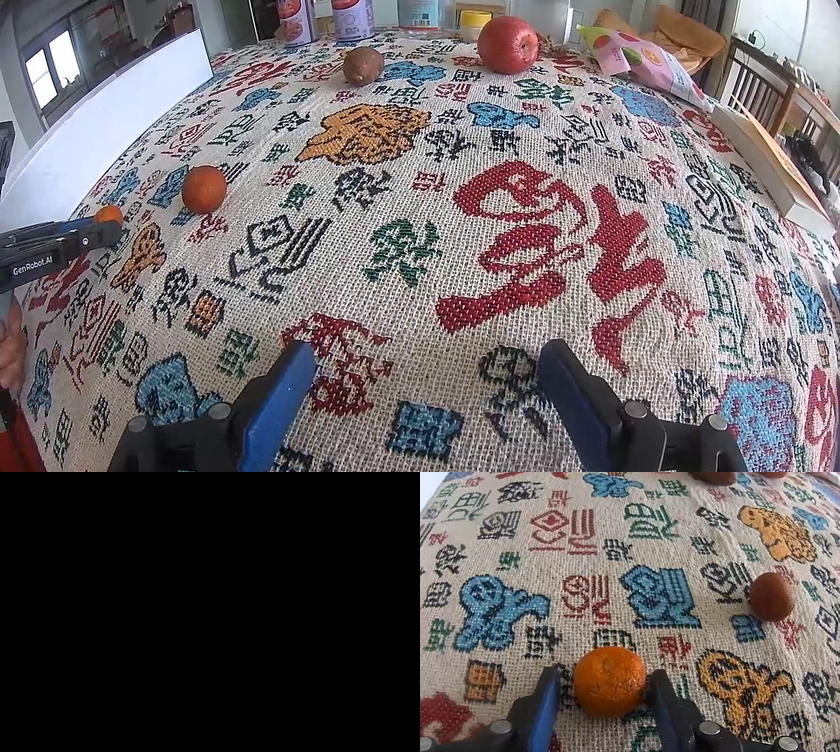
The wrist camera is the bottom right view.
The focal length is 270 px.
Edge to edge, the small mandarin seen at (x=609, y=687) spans 31mm.
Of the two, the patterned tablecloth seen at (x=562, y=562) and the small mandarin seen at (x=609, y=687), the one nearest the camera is the small mandarin.
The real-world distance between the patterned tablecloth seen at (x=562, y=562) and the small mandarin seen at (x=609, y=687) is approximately 103mm.
